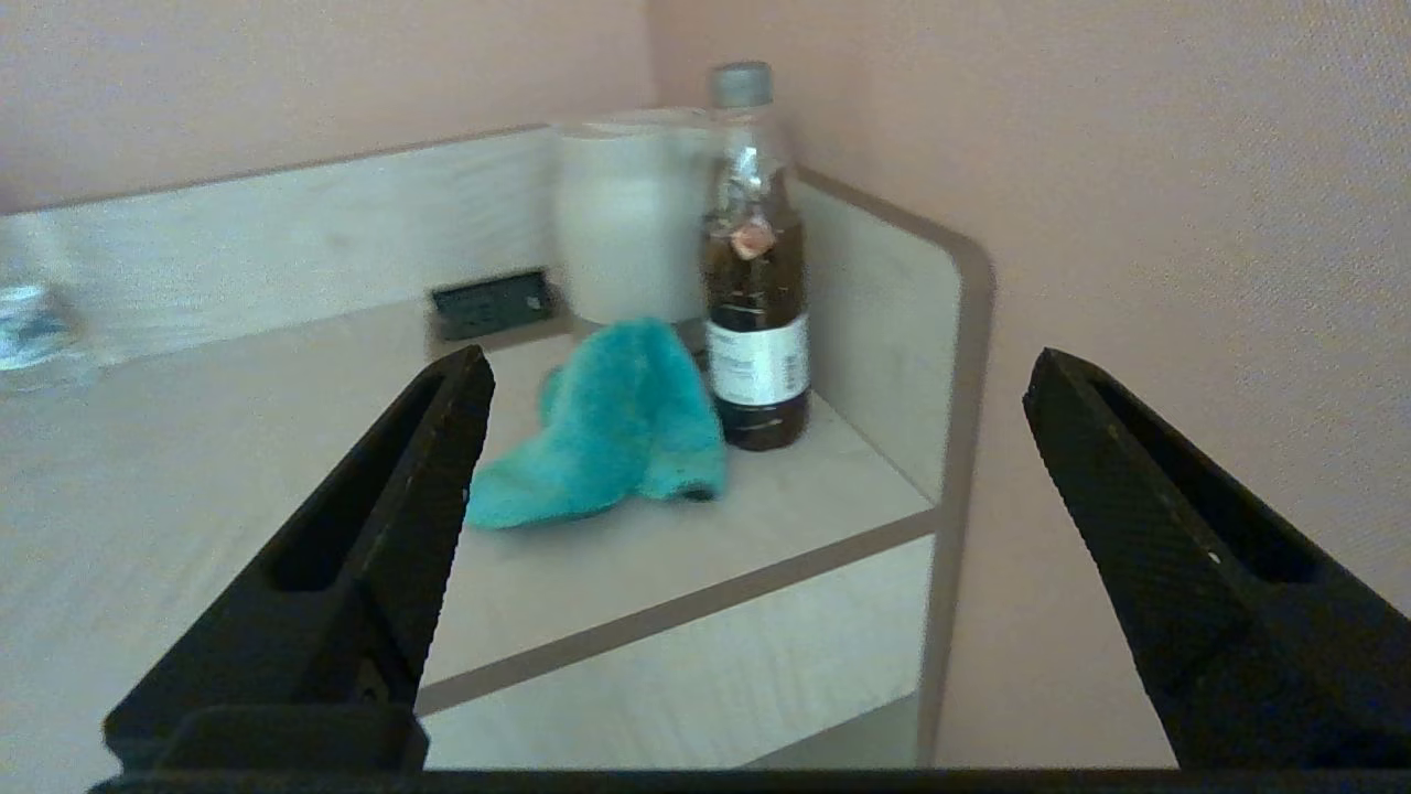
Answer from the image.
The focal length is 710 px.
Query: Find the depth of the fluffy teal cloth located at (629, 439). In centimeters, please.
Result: The depth is 42.9 centimeters.
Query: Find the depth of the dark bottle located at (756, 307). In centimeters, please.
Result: The depth is 41.1 centimeters.
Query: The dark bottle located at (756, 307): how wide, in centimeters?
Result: Around 5.6 centimeters, I'd say.
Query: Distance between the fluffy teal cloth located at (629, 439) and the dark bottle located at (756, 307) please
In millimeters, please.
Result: Approximately 109 millimeters.
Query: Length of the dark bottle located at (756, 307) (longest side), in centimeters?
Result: It measures roughly 23.0 centimeters.
